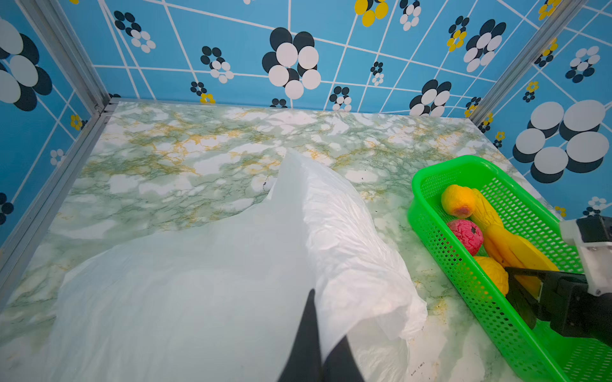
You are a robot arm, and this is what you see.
Estimate the distance from the camera to the point at (207, 57). 51.3 centimetres
Estimate the distance from the camera to the point at (390, 230). 44.1 centimetres
Estimate the distance from the camera to the point at (469, 210). 45.1 centimetres
Estimate the distance from the camera to the point at (230, 198). 41.0 centimetres
Estimate the distance from the camera to the point at (84, 36). 43.8 centimetres
Estimate the distance from the camera to the point at (494, 98). 76.6 centimetres
